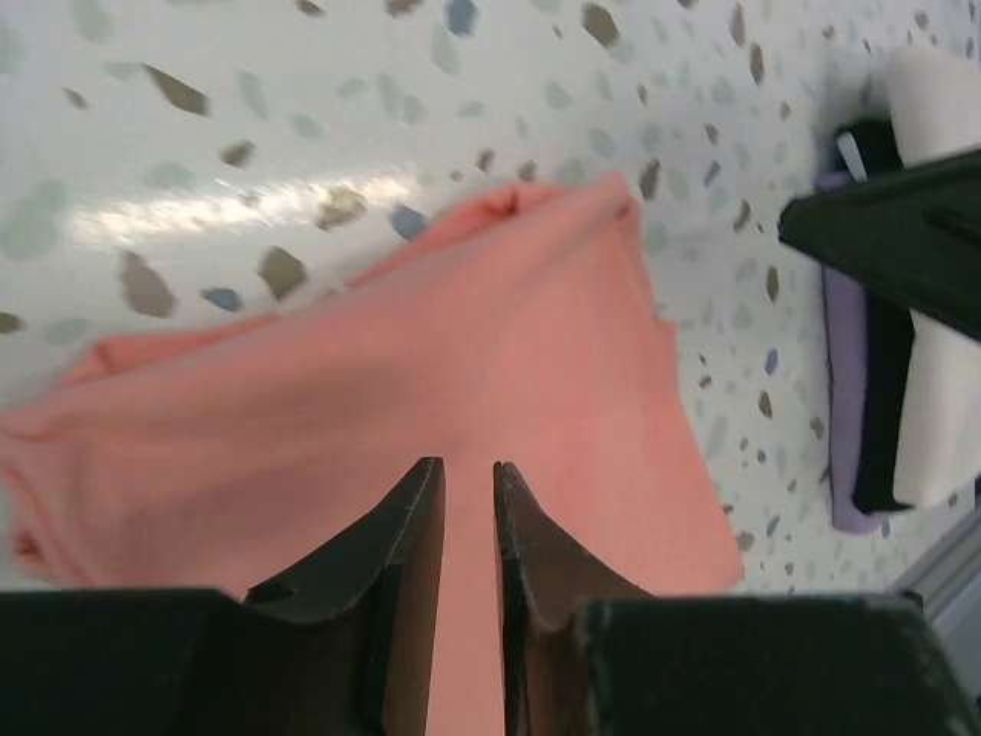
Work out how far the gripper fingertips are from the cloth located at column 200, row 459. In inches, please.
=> 3.2 in.
